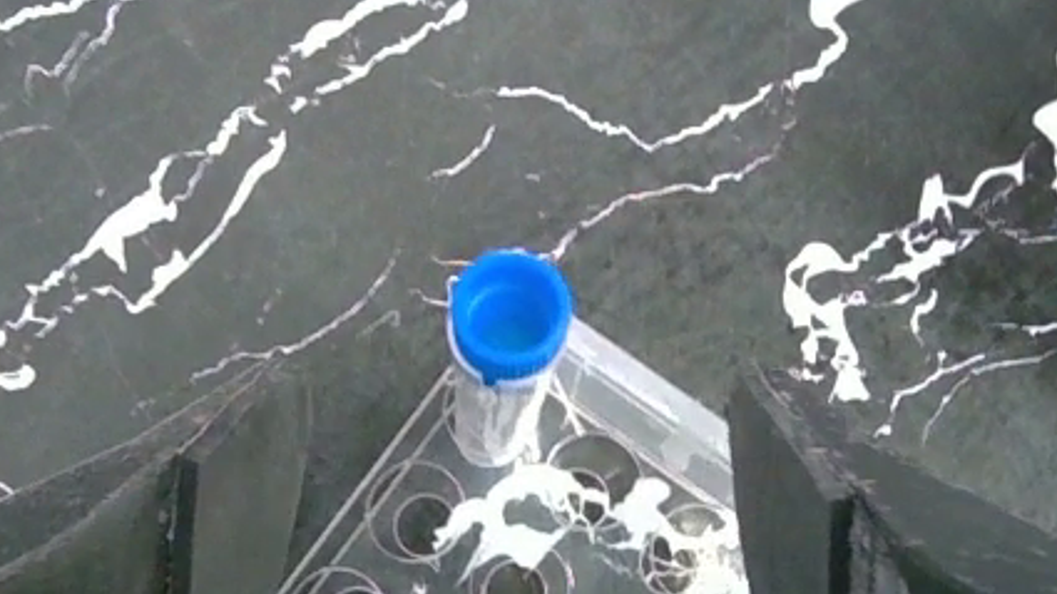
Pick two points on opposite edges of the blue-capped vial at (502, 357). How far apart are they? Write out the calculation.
Physical size ~ 1.1 cm
Edge pixels: (453, 357), (558, 357)
Apparent size = 558 - 453 = 105 px
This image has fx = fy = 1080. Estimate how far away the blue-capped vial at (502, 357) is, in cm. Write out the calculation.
Depth = focal length * physical size / apparent size = 1080 * 1.1 / 105 = 11.3 cm
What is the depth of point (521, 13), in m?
0.223
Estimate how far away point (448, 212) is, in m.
0.208
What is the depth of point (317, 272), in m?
0.203
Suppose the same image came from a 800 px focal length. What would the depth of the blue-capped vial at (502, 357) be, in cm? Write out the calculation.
Depth = focal length * physical size / apparent size = 800 * 1.1 / 105 = 8.4 cm
